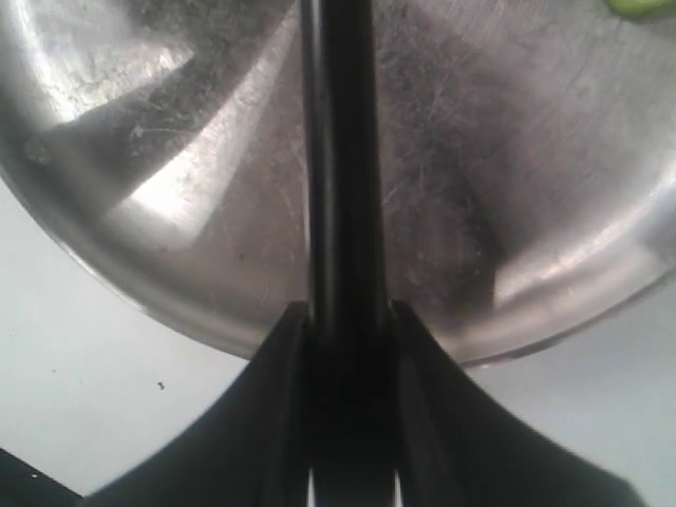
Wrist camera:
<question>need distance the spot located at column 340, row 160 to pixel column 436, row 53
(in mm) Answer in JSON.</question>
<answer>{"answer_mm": 66}</answer>
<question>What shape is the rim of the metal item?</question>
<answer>The part of its rim that can be seen is curved, like part of a circle.</answer>
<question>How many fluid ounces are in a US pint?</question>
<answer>There are 16 US fluid ounces in a US pint.</answer>
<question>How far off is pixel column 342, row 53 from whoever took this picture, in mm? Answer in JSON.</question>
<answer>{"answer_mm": 103}</answer>
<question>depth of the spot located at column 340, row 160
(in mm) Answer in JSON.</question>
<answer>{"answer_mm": 102}</answer>
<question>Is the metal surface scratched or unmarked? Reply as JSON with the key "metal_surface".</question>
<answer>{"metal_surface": "scratched"}</answer>
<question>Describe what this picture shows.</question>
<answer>A long black object, blurry toward the bottom, is seen in front of a shiny, scratched metal dish or pan on a pale surface, with a bit of something green in the top right corner.</answer>
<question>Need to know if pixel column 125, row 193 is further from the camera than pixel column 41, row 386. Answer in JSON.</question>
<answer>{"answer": false}</answer>
